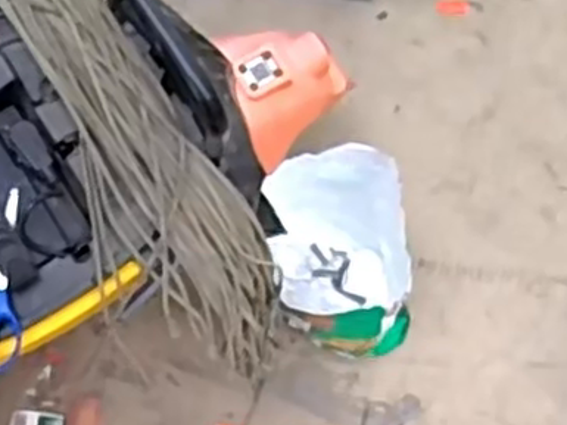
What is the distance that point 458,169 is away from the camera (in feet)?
5.086

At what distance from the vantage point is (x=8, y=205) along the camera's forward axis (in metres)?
0.865

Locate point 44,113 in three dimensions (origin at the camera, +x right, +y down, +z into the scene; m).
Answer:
(-0.227, -0.094, 0.889)

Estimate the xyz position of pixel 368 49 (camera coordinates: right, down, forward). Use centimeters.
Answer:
(14.4, -27.7, 162.2)

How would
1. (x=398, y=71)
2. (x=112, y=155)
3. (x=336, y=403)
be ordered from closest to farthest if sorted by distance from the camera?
(x=112, y=155) < (x=336, y=403) < (x=398, y=71)

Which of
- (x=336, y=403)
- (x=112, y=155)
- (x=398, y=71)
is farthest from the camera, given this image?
(x=398, y=71)

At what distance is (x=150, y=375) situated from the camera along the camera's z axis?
1402mm

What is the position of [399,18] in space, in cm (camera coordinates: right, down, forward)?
(19.9, -33.5, 165.1)

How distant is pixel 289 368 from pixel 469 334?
27.0cm

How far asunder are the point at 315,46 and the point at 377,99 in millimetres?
388

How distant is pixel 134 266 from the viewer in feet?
2.889

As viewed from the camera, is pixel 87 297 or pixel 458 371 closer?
pixel 87 297

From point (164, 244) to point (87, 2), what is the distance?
233 mm

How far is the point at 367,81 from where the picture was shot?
1603 mm

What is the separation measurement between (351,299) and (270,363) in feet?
0.521

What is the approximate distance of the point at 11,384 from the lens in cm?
138.6

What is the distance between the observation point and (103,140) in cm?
84.9

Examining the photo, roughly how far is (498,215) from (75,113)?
2.787 feet

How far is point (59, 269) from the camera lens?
880mm

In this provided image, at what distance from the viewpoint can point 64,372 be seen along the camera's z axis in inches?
54.93

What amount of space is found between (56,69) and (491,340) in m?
0.836

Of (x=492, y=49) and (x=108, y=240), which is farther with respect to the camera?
(x=492, y=49)
